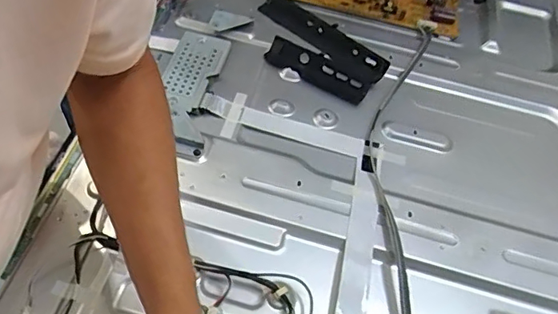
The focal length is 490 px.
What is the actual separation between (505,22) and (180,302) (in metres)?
0.697

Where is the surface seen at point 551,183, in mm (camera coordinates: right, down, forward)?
(334, 33, 649)

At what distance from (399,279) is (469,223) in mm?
124

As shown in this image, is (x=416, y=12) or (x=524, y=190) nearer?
(x=524, y=190)

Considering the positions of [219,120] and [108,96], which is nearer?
[108,96]

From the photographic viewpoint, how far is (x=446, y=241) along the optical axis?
562mm

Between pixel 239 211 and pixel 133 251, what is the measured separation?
189mm

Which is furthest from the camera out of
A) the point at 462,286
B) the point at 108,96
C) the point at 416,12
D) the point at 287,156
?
the point at 416,12

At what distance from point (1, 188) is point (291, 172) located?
348 millimetres

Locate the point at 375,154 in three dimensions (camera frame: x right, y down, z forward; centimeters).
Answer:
(11.7, -0.2, 62.8)

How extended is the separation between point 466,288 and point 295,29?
0.412m

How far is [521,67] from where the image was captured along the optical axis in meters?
0.765

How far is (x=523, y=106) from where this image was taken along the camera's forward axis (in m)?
0.731

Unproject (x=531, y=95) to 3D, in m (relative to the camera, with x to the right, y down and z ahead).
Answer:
(0.352, -0.085, 0.741)

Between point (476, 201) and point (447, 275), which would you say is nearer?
point (447, 275)

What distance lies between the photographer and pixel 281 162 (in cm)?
59.1

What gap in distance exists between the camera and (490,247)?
1.863 ft

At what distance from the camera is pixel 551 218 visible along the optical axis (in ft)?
2.042

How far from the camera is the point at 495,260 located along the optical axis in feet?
1.846

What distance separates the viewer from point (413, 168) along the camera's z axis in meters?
0.625

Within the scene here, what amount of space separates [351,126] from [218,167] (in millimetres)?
190

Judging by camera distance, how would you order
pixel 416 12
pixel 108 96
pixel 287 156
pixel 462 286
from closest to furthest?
pixel 108 96 < pixel 462 286 < pixel 287 156 < pixel 416 12

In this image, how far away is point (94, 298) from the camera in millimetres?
454
